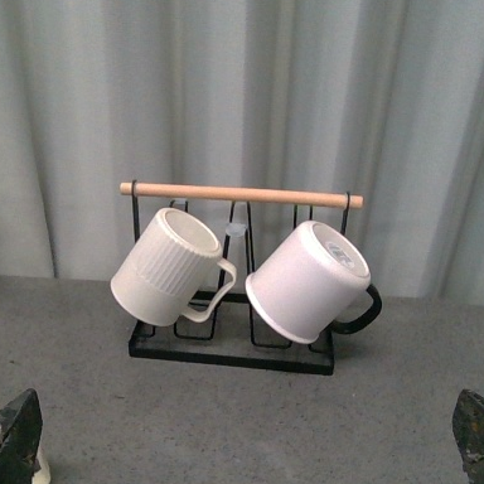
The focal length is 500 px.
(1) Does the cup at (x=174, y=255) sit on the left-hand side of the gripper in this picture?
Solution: yes
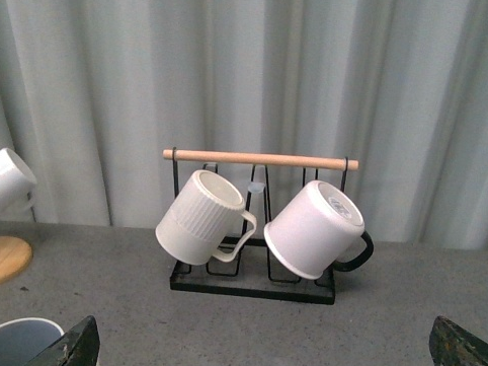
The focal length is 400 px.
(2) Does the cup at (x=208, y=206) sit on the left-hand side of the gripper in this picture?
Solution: yes
